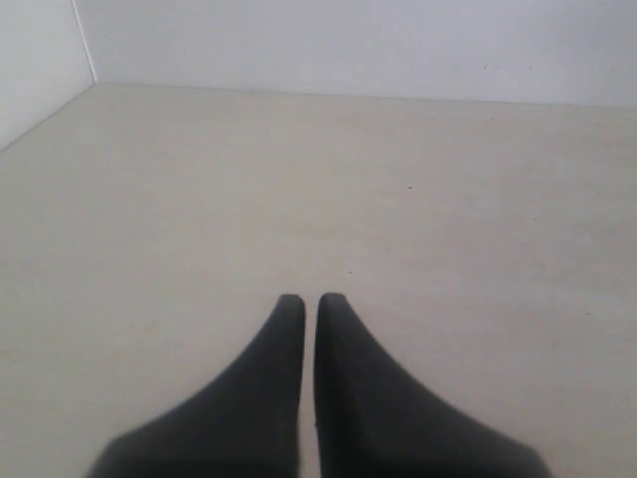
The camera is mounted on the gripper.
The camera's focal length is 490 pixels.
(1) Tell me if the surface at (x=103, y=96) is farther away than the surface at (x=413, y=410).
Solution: yes
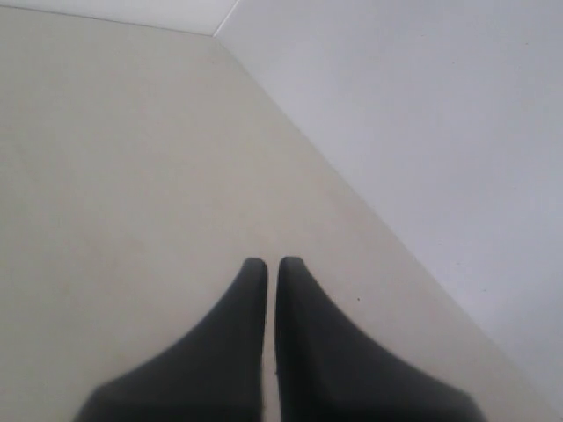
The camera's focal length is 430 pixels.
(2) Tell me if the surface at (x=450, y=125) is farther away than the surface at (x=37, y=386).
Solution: yes
